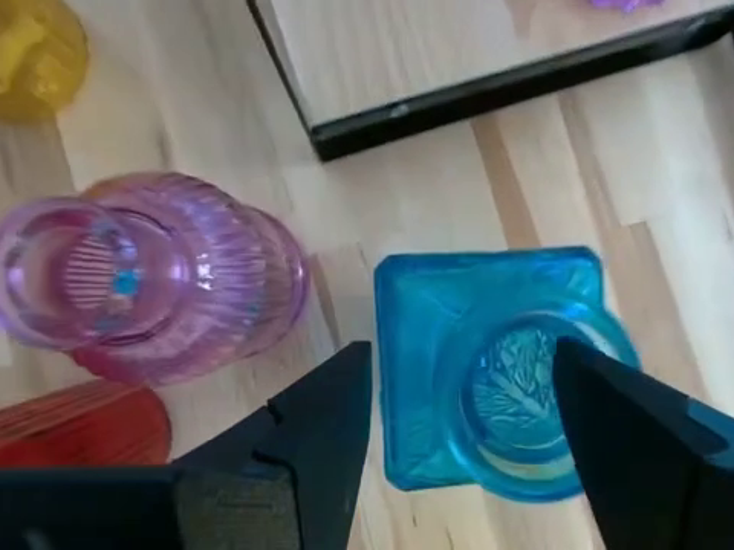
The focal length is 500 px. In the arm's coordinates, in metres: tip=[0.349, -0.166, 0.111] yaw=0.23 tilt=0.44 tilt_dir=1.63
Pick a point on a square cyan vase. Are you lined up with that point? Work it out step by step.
Square cyan vase: pixel (476, 310)
Going straight down, the gripper lands at: (456, 351)
Offset right in the picture ≈ 0.006 m
Offset up in the picture ≈ 0.011 m
Picture right, in the arm's axes = (cos(yaw), sin(yaw)) = (cos(0.23), sin(0.23)) = (0.974, 0.228)
Picture up, in the arm's axes = (-sin(yaw), cos(yaw)) = (-0.228, 0.974)
Move = offset right × picture right + offset up × picture up = 0.006 × (0.974, 0.228) + 0.011 × (-0.228, 0.974) = (0.003, 0.012) m
New position = tip + move = (0.349, -0.166) + (0.003, 0.012) = (0.352, -0.154) m
Length of the move = √(0.003² + 0.012²) = 0.012 m
Lined up (within 0.02 m)? 0.012 < 0.02, so yes
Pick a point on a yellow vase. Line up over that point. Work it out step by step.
Yellow vase: pixel (3, 46)
Going straight down, the gripper lands at: (456, 351)
Offset right in the picture ≈ -0.153 m
Offset up in the picture ≈ 0.104 m
Picture right, in the arm's axes = (cos(yaw), sin(yaw)) = (cos(0.23), sin(0.23)) = (0.974, 0.228)
Picture up, in the arm's axes = (-sin(yaw), cos(yaw)) = (-0.228, 0.974)
Move = offset right × picture right + offset up × picture up = -0.153 × (0.974, 0.228) + 0.104 × (-0.228, 0.974) = (-0.173, 0.066) m
New position = tip + move = (0.349, -0.166) + (-0.173, 0.066) = (0.176, -0.100) m
Length of the move = √((-0.173)² + 0.066²) = 0.185 m
Lined up before the move (within 0.02 m)? 0.185 ≥ 0.02, so no
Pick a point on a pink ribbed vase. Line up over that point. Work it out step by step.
Pink ribbed vase: pixel (142, 275)
Going straight down, the gripper lands at: (456, 351)
Offset right in the picture ≈ -0.069 m
Offset up in the picture ≈ 0.018 m
Picture right, in the arm's axes = (cos(yaw), sin(yaw)) = (cos(0.23), sin(0.23)) = (0.974, 0.228)
Picture up, in the arm's axes = (-sin(yaw), cos(yaw)) = (-0.228, 0.974)
Move = offset right × picture right + offset up × picture up = -0.069 × (0.974, 0.228) + 0.018 × (-0.228, 0.974) = (-0.071, 0.002) m
New position = tip + move = (0.349, -0.166) + (-0.071, 0.002) = (0.278, -0.164) m
Length of the move = √((-0.071)² + 0.002²) = 0.071 m
Lined up before the move (within 0.02 m)? 0.071 ≥ 0.02, so no
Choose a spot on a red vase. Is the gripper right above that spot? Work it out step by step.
Red vase: pixel (95, 425)
Going straight down, the gripper lands at: (456, 351)
Offset right in the picture ≈ -0.119 m
Offset up in the picture ≈ -0.030 m
Picture right, in the arm's axes = (cos(yaw), sin(yaw)) = (cos(0.23), sin(0.23)) = (0.974, 0.228)
Picture up, in the arm's axes = (-sin(yaw), cos(yaw)) = (-0.228, 0.974)
Move = offset right × picture right + offset up × picture up = -0.119 × (0.974, 0.228) + (-0.030) × (-0.228, 0.974) = (-0.109, -0.056) m
New position = tip + move = (0.349, -0.166) + (-0.109, -0.056) = (0.240, -0.222) m
Length of the move = √((-0.109)² + (-0.056)²) = 0.123 m
Lined up (within 0.02 m)? 0.123 ≥ 0.02, so no
